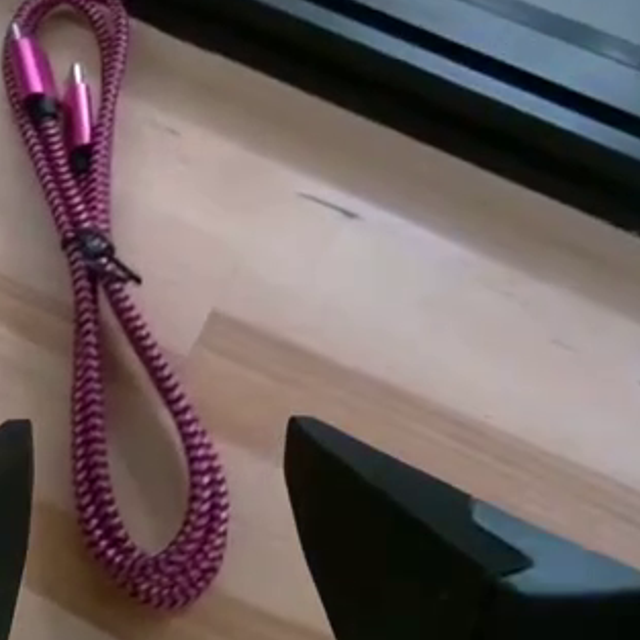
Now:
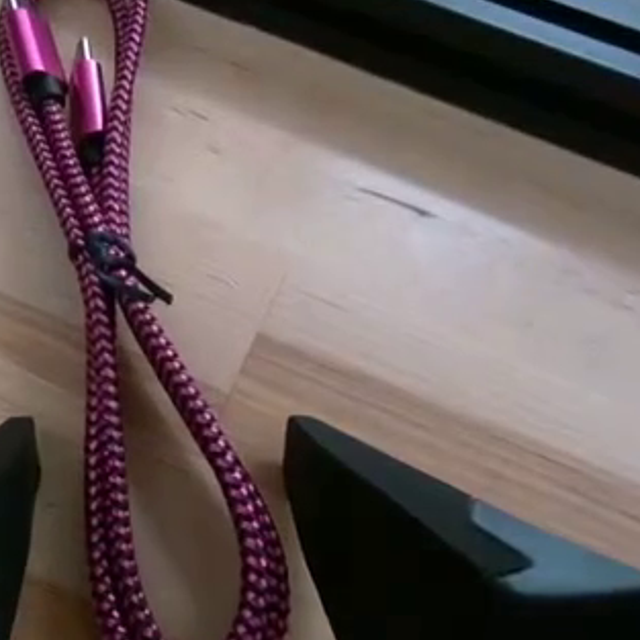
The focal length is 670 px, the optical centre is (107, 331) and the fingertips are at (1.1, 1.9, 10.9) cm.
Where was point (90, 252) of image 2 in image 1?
[79, 243]
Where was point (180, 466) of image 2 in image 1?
[145, 410]
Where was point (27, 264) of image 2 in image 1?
[23, 251]
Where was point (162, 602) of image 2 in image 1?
[138, 514]
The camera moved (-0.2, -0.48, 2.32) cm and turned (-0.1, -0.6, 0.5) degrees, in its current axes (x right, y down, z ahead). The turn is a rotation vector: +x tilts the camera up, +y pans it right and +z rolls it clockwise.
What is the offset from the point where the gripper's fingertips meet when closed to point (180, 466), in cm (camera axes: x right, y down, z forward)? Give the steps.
Match in image 1: (145, 410)
Lens distortion: small
Corrected for the turn = (145, 410) rotated by (0.1, 0.6, -0.5) degrees = (153, 409)
Shift in y = 409 - 466 = -57 px
Pixels from centre = 409 - 331 = 78 px
Depth = (focal length * move down - pixels from centre * move ahead) / shift = (670 * (-0.48) - 78 * 2.32) / (-57) = (-321.6 - 180.96) / (-57) = -502.56 / (-57) = 8.8 cm
Right of the camera = (x - centre x) * depth / focal length = (180 - 107) * 8.8 / 670 = 1.0 cm
Down from the camera = (y - centre y) * depth / focal length = (466 - 331) * 8.8 / 670 = 1.8 cm
From the fingertips = (right, down, depth) - fingertips = (1.0, 1.8, 8.8) - (1.1, 1.9, 10.9) = (-0.1, -0.1, -2.1) cm
Between the fingers? yes
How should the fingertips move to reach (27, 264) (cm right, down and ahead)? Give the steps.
Match in image 1: (23, 251)
Lens distortion: small, but the parallax is too slight for a reliable depth
Depth by eye ≈ 10.6 cm
Right of the camera = (x - centre x) * depth / focal length = (27 - 107) * 10.6 / 670 = -1.3 cm
Down from the camera = (y - centre y) * depth / focal length = (264 - 331) * 10.6 / 670 = -1.1 cm
From the fingertips = (right, down, depth) - fingertips = (-1.3, -1.1, 10.6) - (1.1, 1.9, 10.9) = (-2.4, -3.0, -0.3) cm
Between the fingers? no
